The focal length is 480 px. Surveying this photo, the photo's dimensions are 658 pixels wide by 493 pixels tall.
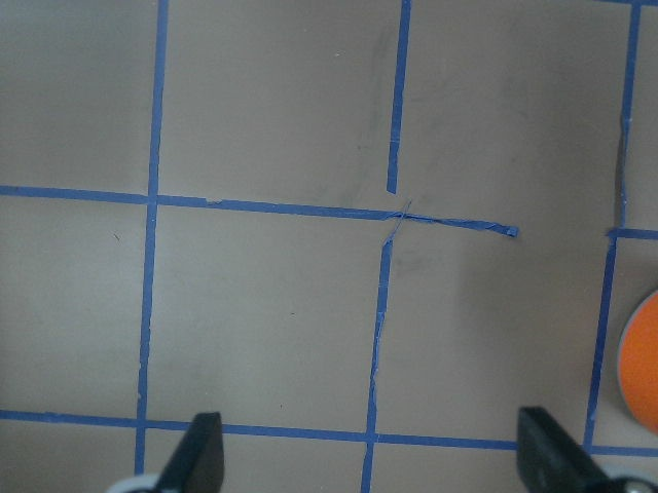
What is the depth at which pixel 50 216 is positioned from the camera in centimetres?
48.7

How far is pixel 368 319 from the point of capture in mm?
503

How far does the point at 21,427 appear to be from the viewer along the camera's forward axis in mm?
505

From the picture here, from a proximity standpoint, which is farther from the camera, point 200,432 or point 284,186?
point 284,186

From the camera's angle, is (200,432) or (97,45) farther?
(97,45)

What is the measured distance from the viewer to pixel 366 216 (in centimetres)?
49.4

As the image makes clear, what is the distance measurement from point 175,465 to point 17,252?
0.473 m

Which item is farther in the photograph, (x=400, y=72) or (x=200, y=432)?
(x=400, y=72)

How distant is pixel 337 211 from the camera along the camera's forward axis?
493 millimetres

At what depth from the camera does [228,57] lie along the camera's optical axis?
0.478 m

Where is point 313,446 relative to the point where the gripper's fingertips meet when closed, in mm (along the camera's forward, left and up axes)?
(353, 31, -156)

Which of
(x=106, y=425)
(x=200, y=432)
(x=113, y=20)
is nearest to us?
(x=200, y=432)

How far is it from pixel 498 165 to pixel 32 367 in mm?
530

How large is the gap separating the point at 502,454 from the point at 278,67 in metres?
0.474

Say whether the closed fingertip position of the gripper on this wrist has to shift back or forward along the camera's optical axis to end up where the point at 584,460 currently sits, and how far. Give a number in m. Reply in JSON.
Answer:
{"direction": "back", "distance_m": 0.048}

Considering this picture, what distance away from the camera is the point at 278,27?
0.477 meters

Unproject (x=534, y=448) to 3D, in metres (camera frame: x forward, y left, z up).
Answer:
(0.133, -0.057, -0.056)

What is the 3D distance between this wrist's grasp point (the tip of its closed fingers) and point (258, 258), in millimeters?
349

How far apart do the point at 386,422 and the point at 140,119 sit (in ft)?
1.333

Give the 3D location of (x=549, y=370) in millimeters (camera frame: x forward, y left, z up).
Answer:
(512, -235, -131)

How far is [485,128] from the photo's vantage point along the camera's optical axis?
490 mm

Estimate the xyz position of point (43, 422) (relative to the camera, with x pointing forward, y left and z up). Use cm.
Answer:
(50.5, 30.4, -18.6)

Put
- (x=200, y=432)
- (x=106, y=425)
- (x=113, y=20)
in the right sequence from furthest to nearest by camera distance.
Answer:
(x=106, y=425) > (x=113, y=20) > (x=200, y=432)

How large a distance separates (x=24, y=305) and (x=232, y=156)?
0.267 m

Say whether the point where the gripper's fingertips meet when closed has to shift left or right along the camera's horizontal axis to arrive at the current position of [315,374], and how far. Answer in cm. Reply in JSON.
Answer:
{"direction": "left", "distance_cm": 2.8}

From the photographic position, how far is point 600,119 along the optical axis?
491 millimetres

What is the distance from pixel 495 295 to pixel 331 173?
215 millimetres
